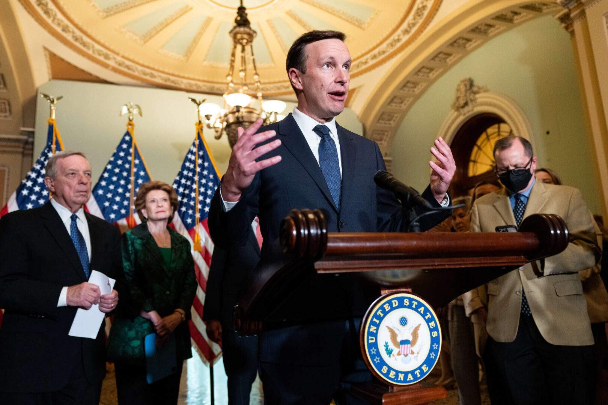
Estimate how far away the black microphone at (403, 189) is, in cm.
96.2
